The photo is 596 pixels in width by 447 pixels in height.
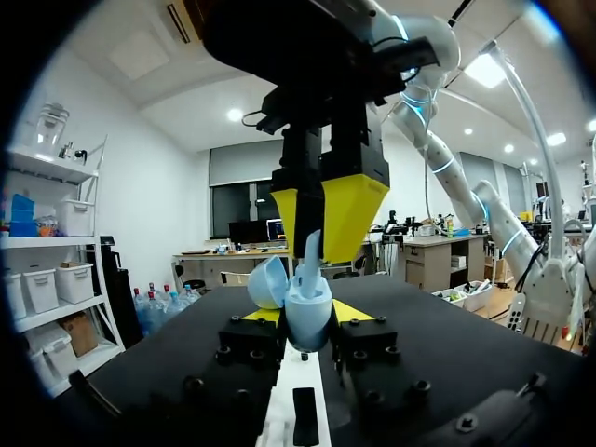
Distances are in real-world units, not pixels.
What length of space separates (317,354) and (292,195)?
26.1 cm

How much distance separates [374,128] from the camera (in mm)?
74

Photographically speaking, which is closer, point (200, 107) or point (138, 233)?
point (138, 233)

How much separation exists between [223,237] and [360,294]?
9.414 ft

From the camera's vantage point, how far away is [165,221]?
209.6cm

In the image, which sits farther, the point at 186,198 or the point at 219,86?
the point at 186,198

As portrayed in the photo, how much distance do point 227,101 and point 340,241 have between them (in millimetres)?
2404

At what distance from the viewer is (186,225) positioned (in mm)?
2618

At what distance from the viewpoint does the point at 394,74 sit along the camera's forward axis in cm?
6.6

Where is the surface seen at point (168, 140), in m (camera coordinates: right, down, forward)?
(-1.976, -1.241, 2.067)

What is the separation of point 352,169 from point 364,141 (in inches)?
0.57

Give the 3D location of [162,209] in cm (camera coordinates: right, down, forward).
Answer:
(-188.4, -23.9, 204.5)

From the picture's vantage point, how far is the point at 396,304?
1.367 ft

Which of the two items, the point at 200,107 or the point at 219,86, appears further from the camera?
the point at 200,107

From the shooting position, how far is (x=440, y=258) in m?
1.611

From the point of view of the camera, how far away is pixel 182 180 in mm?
2520

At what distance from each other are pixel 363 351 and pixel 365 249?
107.37 inches

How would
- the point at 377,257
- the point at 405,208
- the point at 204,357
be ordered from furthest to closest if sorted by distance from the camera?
the point at 405,208 > the point at 377,257 > the point at 204,357

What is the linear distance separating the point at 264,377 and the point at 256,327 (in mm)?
25

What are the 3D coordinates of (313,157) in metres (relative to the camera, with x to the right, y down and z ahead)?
(0.003, -0.039, 0.104)

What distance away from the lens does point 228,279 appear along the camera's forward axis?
146.8 centimetres

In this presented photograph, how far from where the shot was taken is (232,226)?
2685 millimetres

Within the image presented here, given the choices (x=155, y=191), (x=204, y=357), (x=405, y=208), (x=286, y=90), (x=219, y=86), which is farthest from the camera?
(x=405, y=208)
